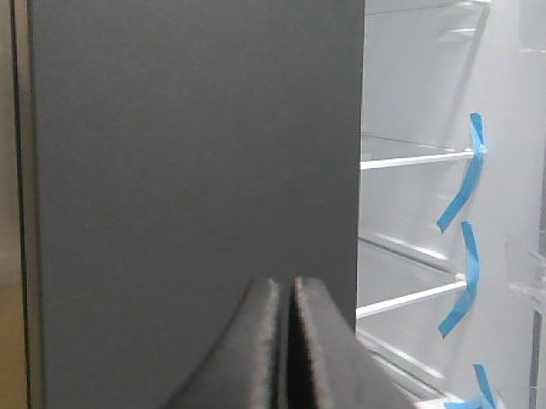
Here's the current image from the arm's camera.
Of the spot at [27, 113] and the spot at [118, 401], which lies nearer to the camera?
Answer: spot at [27, 113]
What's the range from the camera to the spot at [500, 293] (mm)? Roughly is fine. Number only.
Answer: 1004
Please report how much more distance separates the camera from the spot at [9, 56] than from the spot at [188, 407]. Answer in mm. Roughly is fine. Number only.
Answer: 462
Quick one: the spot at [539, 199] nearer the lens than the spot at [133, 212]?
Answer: No
